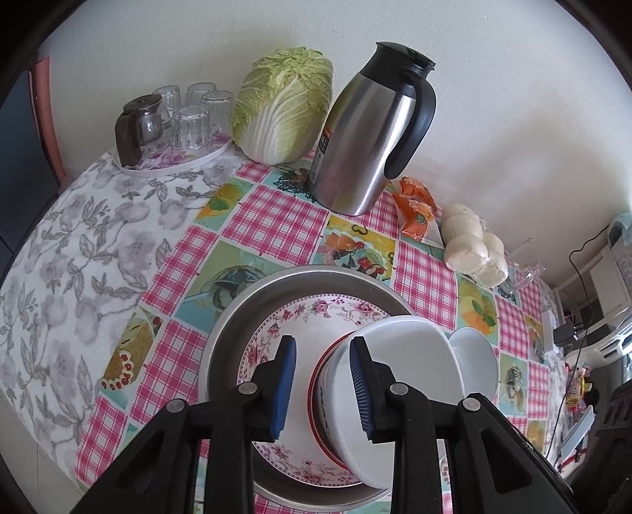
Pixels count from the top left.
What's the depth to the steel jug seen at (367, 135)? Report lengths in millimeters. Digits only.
271
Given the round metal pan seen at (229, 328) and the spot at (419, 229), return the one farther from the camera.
spot at (419, 229)
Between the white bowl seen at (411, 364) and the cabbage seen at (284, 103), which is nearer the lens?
white bowl
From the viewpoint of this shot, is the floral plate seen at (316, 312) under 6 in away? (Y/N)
N
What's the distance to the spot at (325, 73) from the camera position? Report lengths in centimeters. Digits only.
24.6
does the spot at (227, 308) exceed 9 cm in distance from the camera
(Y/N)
Y
